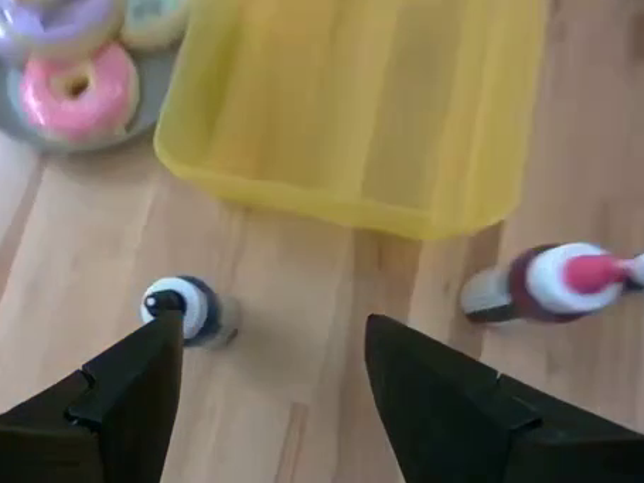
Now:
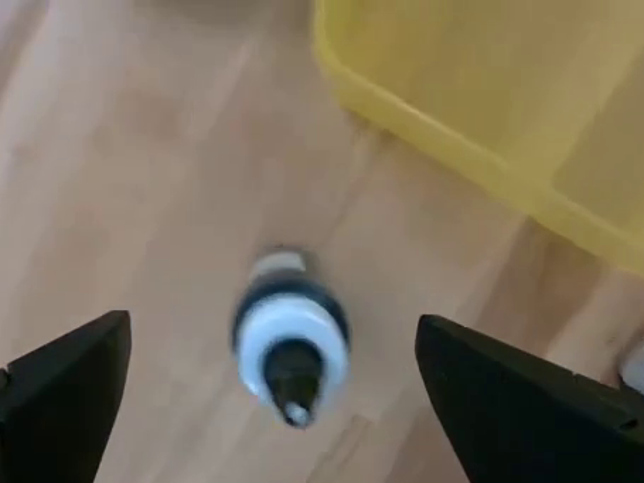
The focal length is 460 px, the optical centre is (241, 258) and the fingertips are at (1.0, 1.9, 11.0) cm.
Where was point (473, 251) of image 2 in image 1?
[329, 261]
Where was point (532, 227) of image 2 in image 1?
[361, 234]
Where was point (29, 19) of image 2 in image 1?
[25, 211]
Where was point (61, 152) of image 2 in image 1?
[55, 280]
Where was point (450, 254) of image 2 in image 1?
[315, 267]
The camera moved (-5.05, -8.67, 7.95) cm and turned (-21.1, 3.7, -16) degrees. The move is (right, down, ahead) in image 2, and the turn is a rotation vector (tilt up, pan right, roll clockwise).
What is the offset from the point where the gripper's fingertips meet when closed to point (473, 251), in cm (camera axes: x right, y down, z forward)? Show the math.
In image 1: (329, 261)
Lens distortion: small
Corrected for the turn = (329, 261) rotated by (21.1, -3.7, 16) degrees = (323, 109)
Disparity in x = 323 - 473 = -150 px
Pixels from centre = 323 - 241 = 82 px
Depth = (focal length × move right - pixels from centre × move ahead) / disparity = (460 × (-5.05) - 82 × 7.95) / (-150) = (-2323 - 651.9) / (-150) = -2974.9 / (-150) = 19.8 cm
Right of the camera = (x - centre x) × depth / focal length = (473 - 241) × 19.8 / 460 = 10.0 cm
Down from the camera = (y - centre y) × depth / focal length = (251 - 258) × 19.8 / 460 = -0.3 cm
Offset = (right, down, depth) - fingertips = (10.0, -0.3, 19.8) - (1.0, 1.9, 11.0) = (9.0, -2.2, 8.8) cm
Between the fingers? no
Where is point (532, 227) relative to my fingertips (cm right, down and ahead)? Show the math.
In image 1: (361, 234)
Lens distortion: small
Corrected for the turn = (361, 234) rotated by (21.1, -3.7, 16) degrees = (365, 90)
Disparity in x = 365 - 532 = -167 px
Pixels from centre = 365 - 241 = 124 px
Depth = (focal length × move right - pixels from centre × move ahead) / disparity = (460 × (-5.05) - 124 × 7.95) / (-167) = (-2323 - 985.8) / (-167) = -3308.8 / (-167) = 19.8 cm
Right of the camera ≈ 12.7 cm
Down from the camera ≈ -1.4 cm
Offset = (right, down, depth) - fingertips = (12.7, -1.4, 19.8) - (1.0, 1.9, 11.0) = (11.7, -3.3, 8.8) cm
Between the fingers? no
